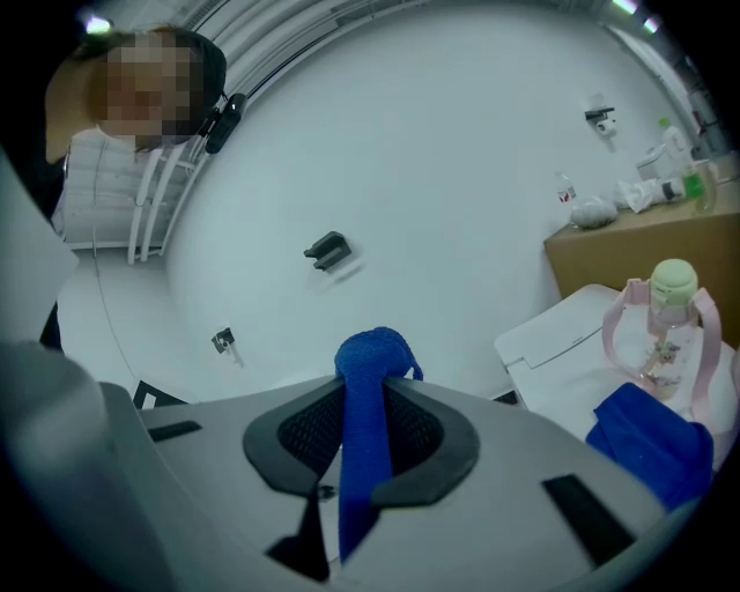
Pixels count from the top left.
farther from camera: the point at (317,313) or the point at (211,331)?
the point at (211,331)
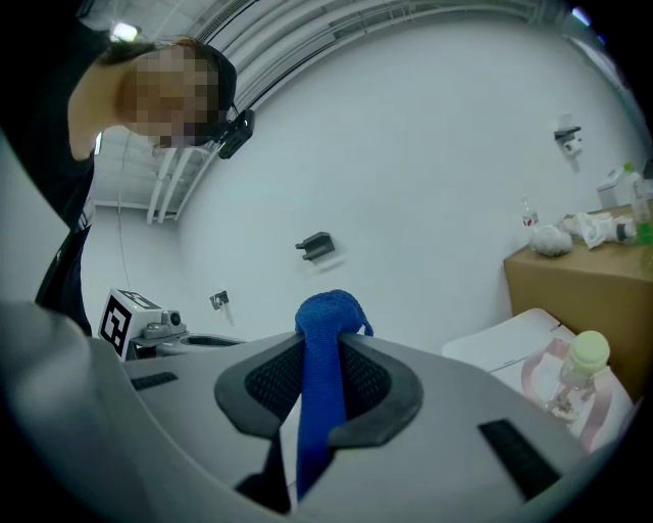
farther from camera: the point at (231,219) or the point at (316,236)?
the point at (231,219)
